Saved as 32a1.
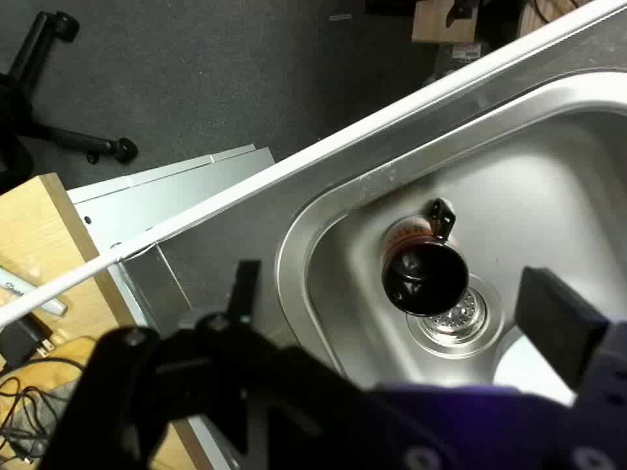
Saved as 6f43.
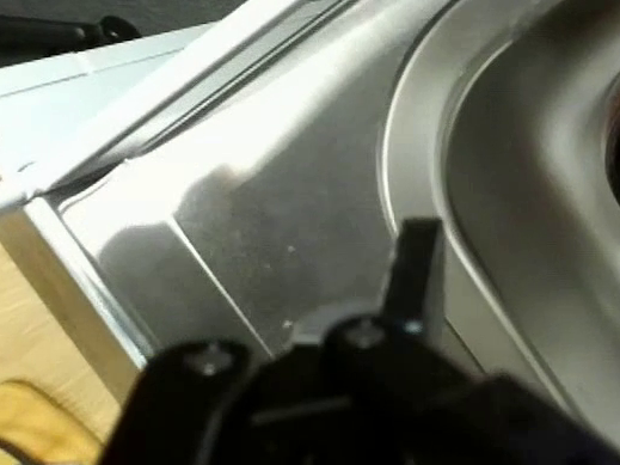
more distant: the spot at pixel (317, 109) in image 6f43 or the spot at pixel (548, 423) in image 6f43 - the spot at pixel (317, 109) in image 6f43
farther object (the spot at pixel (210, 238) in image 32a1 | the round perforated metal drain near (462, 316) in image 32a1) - the round perforated metal drain near (462, 316) in image 32a1
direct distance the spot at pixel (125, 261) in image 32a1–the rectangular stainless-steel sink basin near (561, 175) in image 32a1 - 477mm
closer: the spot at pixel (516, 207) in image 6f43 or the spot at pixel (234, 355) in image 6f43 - the spot at pixel (234, 355) in image 6f43
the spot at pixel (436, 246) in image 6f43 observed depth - 146mm
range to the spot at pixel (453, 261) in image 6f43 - 417mm
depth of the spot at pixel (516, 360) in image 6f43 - 422mm
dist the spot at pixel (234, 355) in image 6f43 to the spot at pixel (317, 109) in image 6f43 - 316mm
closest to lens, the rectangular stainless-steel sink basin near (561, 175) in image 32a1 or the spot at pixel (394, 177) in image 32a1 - the spot at pixel (394, 177) in image 32a1
